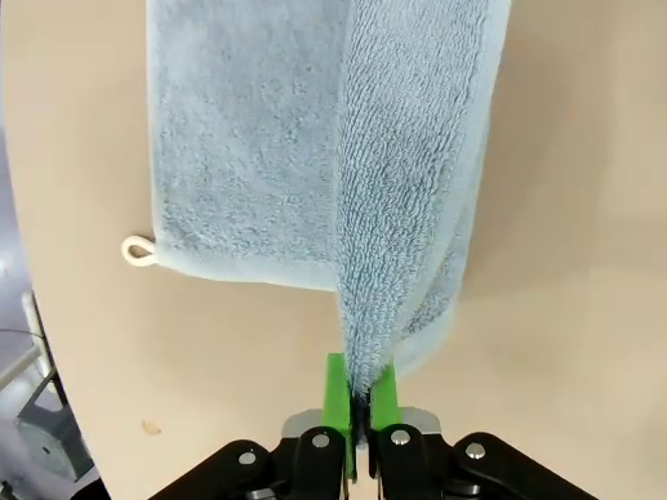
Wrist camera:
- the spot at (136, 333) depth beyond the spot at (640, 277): 10.0 cm
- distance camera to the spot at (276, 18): 22.6 cm
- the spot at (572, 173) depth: 22.2 cm
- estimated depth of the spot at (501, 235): 24.4 cm
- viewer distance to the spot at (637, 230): 22.3 cm
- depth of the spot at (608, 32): 19.0 cm
